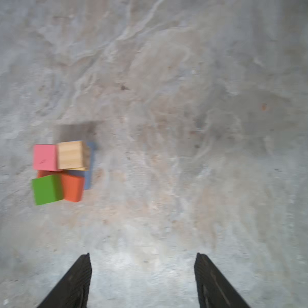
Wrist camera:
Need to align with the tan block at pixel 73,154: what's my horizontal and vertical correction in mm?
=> 78 to the left, 8 up
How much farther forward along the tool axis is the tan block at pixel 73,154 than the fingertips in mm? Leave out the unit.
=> 124
